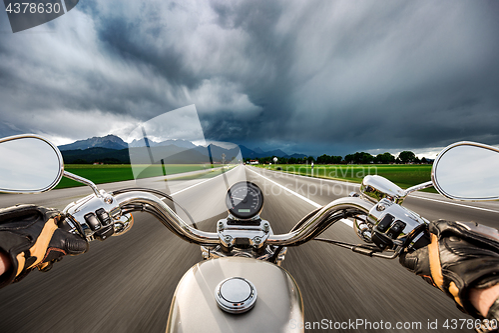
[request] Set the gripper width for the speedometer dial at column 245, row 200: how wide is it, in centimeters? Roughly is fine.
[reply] The speedometer dial at column 245, row 200: about 10 centimeters.
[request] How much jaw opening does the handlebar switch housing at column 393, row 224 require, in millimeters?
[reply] I'd put it at 77 millimeters.
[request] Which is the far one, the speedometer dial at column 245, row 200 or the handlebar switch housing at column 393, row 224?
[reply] The speedometer dial lies farther out.
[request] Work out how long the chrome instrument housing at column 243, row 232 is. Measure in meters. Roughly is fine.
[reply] About 0.12 meters, I think.
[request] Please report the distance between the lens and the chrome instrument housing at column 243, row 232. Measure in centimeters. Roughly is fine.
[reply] About 50 centimeters from the camera.
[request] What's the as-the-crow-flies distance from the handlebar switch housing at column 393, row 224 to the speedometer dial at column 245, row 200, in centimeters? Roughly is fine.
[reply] That's roughly 33 centimeters.
